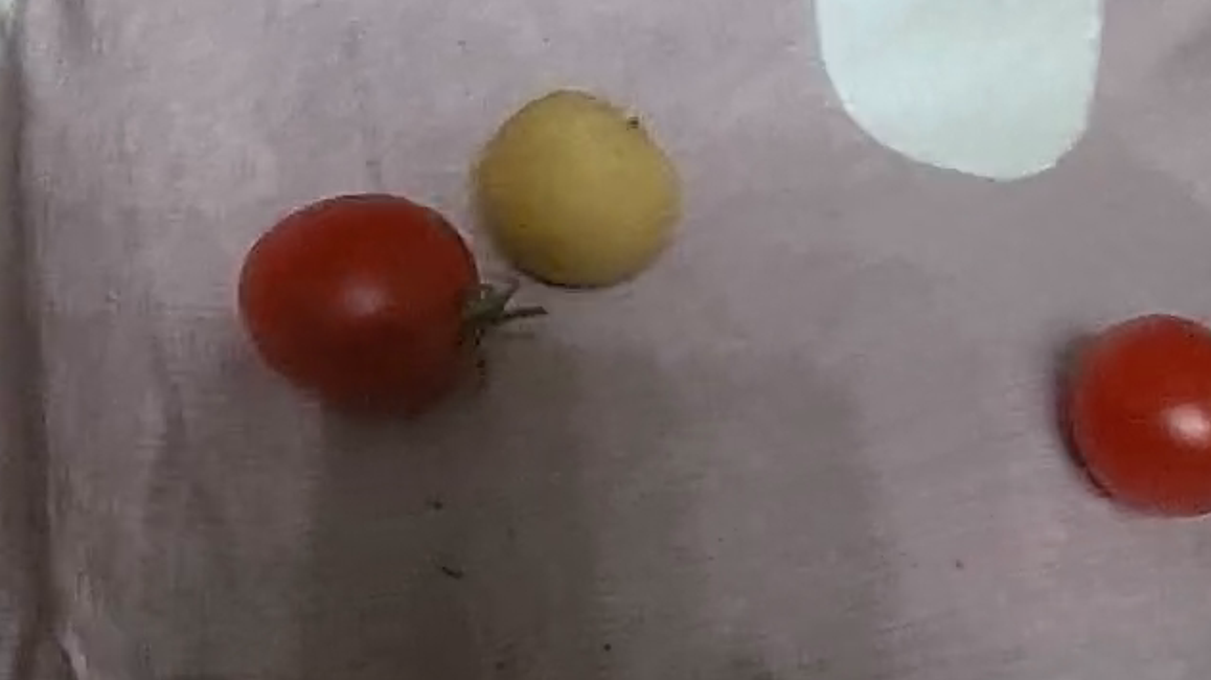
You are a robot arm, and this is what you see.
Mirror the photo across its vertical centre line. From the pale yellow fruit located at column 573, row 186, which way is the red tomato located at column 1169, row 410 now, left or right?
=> left
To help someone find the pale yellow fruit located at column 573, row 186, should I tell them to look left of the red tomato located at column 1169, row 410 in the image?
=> yes
